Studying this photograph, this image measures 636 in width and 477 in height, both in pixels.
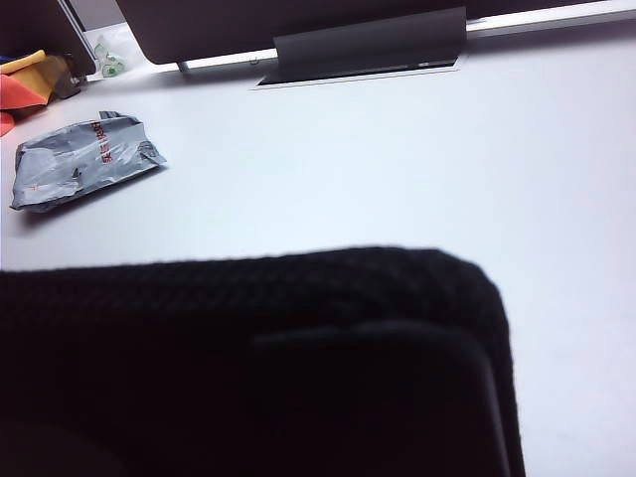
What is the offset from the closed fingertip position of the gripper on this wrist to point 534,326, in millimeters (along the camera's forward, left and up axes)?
(219, -155, -25)

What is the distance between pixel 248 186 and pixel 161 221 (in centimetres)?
11.7

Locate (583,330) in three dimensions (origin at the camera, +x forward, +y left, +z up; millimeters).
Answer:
(303, -173, -62)

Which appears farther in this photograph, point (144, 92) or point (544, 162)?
point (144, 92)

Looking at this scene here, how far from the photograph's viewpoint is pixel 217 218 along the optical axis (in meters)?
0.538

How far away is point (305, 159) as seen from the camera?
23.30 inches

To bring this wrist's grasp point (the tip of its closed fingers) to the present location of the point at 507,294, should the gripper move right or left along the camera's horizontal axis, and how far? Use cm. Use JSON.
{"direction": "right", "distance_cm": 14.8}

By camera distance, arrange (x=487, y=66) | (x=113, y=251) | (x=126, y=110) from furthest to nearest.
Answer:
1. (x=126, y=110)
2. (x=487, y=66)
3. (x=113, y=251)

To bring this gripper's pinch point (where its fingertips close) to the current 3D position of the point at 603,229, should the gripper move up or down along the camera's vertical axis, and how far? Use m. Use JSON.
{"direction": "up", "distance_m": 0.044}

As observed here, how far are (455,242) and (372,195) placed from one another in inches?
4.80

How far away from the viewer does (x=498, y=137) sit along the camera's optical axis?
51.0 centimetres

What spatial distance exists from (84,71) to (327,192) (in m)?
0.991

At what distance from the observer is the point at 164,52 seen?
1.037m

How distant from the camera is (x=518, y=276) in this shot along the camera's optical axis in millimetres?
352

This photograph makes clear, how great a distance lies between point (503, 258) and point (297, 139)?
364mm

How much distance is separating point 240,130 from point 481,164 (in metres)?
0.398

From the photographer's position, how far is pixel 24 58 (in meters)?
1.099

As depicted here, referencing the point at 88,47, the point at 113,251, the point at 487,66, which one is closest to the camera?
the point at 113,251

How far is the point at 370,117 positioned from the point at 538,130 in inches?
8.80

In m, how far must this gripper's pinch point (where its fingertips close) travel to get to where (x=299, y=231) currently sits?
0.382

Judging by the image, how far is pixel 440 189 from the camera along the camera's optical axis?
46.5cm

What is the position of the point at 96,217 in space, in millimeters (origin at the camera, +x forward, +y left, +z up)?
(623, 311, 27)

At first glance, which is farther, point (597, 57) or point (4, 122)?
point (4, 122)

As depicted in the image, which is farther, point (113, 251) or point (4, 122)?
point (4, 122)

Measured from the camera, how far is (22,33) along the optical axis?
1.128 metres

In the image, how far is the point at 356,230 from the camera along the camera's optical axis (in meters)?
0.451

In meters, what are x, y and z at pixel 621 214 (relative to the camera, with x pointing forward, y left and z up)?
(0.373, -0.245, 0.019)
